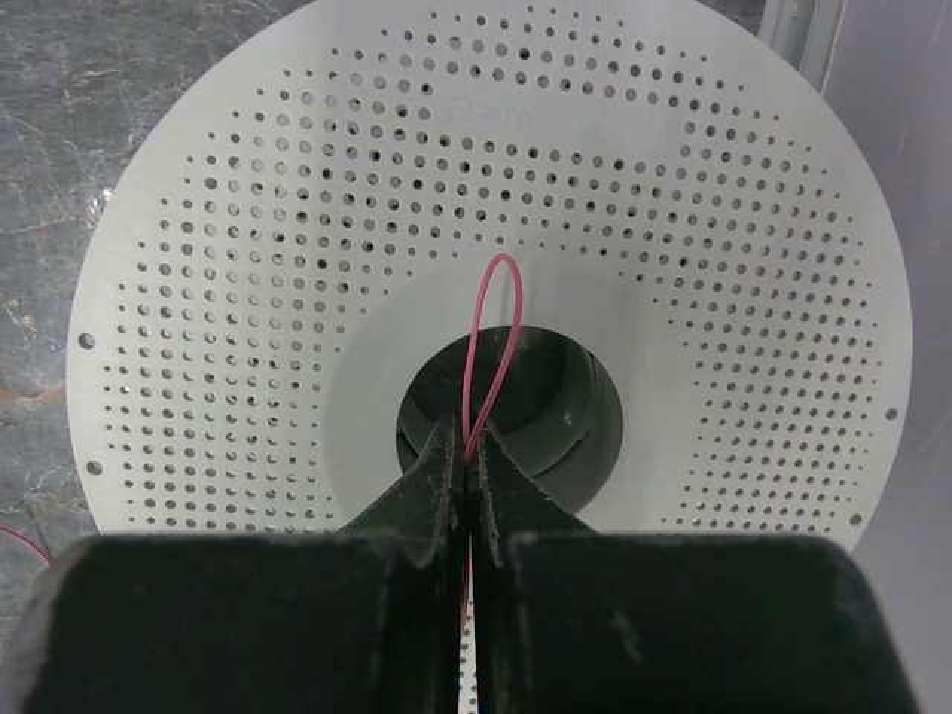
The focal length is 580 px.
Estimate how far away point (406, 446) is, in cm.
14.4
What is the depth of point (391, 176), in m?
0.122
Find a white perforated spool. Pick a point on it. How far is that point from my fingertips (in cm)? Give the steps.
Where the fingertips would meet: at (464, 429), depth ≈ 14.9 cm
White perforated spool: at (295, 241), depth ≈ 12.3 cm
Forward = object depth − fingertip depth = 12.3 − 14.9 = -2.6 cm
Right of the fingertips ≈ -3.6 cm
Down from the fingertips ≈ -4.3 cm
Total distance = √(forward² + right² + down²) = √((-2.6)² + (-3.6)² + (-4.3)²) = 6.2 cm
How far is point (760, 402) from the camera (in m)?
0.143
